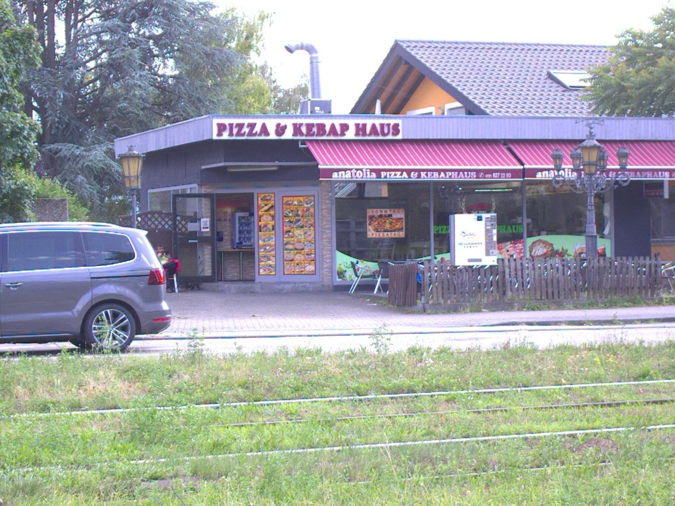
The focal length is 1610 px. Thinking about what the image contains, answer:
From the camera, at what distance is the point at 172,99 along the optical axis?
64.8 metres

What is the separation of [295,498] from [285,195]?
1157 inches

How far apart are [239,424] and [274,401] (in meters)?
1.80

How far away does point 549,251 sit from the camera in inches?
1499

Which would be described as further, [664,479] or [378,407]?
[378,407]

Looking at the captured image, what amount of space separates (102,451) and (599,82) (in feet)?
125

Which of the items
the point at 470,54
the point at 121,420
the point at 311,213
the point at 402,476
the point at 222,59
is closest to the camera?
the point at 402,476

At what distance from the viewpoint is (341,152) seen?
3502 cm

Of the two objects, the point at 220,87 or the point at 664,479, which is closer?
the point at 664,479

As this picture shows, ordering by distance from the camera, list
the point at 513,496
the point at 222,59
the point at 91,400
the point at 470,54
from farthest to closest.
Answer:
1. the point at 222,59
2. the point at 470,54
3. the point at 91,400
4. the point at 513,496

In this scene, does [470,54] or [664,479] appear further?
[470,54]

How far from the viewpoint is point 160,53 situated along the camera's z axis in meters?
60.5

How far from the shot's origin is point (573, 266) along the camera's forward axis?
3304 cm

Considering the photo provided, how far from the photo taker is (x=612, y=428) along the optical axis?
12001 millimetres

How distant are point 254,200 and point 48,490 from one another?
30.7m

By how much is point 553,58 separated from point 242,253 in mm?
14632

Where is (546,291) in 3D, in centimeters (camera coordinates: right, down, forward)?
(425, 78, 3282)

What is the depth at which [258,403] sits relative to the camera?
1397cm

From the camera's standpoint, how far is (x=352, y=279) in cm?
3682

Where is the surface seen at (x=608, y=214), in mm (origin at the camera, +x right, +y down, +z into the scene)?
(5712, -804, 33999)

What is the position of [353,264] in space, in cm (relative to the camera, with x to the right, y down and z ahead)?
(36, 26, 3680)

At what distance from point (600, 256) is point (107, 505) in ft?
101

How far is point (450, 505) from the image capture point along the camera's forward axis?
8.05 metres
